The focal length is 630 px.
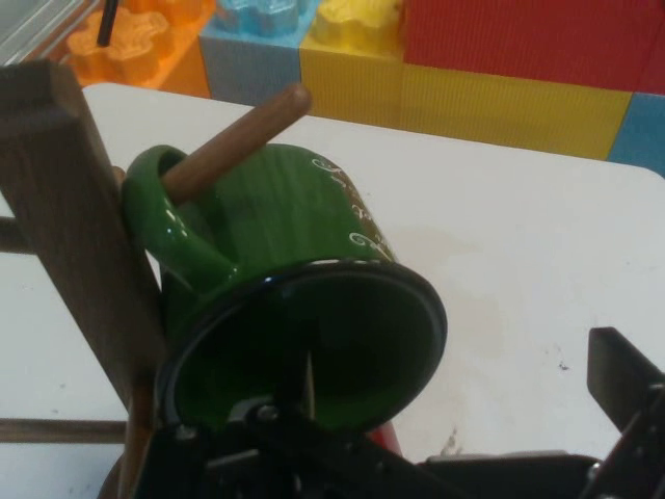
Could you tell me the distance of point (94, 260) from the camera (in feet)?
0.559

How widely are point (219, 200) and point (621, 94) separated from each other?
75.6 centimetres

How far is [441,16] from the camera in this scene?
0.794m

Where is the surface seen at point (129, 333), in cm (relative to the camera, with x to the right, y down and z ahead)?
(-6.4, 2.6, 19.7)

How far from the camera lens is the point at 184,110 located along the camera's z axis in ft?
2.095

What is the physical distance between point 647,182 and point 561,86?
30.1cm

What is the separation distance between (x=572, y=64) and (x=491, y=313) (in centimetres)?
46.4

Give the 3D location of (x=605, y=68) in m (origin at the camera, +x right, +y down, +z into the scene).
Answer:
(0.340, -0.226, 0.794)

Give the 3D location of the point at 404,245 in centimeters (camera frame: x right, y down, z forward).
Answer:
(6.0, -0.2, 52.5)

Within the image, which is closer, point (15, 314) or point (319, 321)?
point (319, 321)

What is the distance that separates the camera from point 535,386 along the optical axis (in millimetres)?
440

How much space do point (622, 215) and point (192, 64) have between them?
0.619m

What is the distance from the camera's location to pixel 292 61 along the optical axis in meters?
0.898

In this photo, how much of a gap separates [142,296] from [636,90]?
2.600ft

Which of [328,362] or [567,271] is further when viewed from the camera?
[567,271]

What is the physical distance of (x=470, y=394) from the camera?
1.435ft

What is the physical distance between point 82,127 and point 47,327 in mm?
382

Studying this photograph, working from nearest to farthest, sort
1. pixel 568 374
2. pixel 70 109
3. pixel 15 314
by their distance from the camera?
1. pixel 70 109
2. pixel 568 374
3. pixel 15 314

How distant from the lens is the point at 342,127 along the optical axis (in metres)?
0.623

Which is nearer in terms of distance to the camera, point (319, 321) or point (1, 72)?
point (1, 72)

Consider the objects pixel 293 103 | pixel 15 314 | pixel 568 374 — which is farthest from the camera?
pixel 15 314

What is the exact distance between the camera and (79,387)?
0.445 m

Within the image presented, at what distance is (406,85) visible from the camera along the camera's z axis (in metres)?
0.880
